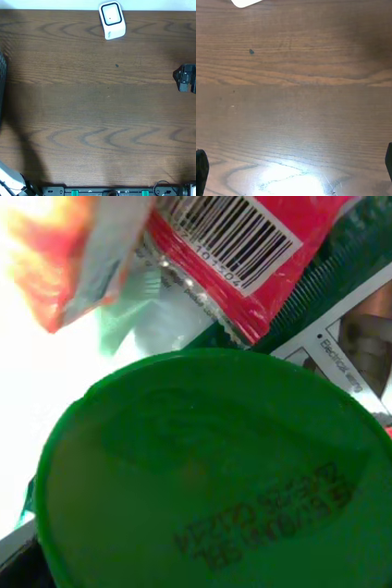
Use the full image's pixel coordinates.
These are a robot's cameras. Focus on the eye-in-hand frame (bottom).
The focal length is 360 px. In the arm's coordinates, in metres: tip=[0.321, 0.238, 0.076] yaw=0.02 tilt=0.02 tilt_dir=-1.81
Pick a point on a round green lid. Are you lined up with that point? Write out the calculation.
Round green lid: pixel (228, 480)
Where the gripper would land: (205, 461)
Error right in the image ~ 0.005 m
Error up in the image ~ 0.029 m (as if seen from straight overhead; perspective puts the point's pixel below the landing spot)
Image right, in the arm's axes = (cos(yaw), sin(yaw)) = (cos(0.02), sin(0.02)) = (1.000, 0.020)
Image up, in the arm's axes = (-sin(yaw), cos(yaw)) = (-0.020, 1.000)
Move = error right * image right + error up * image up = 0.005 * (1.000, 0.020) + 0.029 * (-0.020, 1.000) = (0.004, 0.029) m
New position = tip + move = (0.321, 0.238) + (0.004, 0.029) = (0.325, 0.267) m
Length of the move = sqrt(0.004**2 + 0.029**2) = 0.029 m
Lined up (within 0.02 m)? 0.029 >= 0.02, so no
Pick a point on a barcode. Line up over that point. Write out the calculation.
Barcode: pixel (232, 235)
Where the gripper would land: (205, 461)
Error right in the image ~ 0.005 m
Error up in the image ~ 0.068 m
Image right, in the arm's axes = (cos(yaw), sin(yaw)) = (cos(0.02), sin(0.02)) = (1.000, 0.020)
Image up, in the arm's axes = (-sin(yaw), cos(yaw)) = (-0.020, 1.000)
Move = error right * image right + error up * image up = 0.005 * (1.000, 0.020) + 0.068 * (-0.020, 1.000) = (0.004, 0.068) m
New position = tip + move = (0.321, 0.238) + (0.004, 0.068) = (0.325, 0.306) m
Length of the move = sqrt(0.004**2 + 0.068**2) = 0.068 m
Already lined up (within 0.02 m)? 0.068 >= 0.02, so no
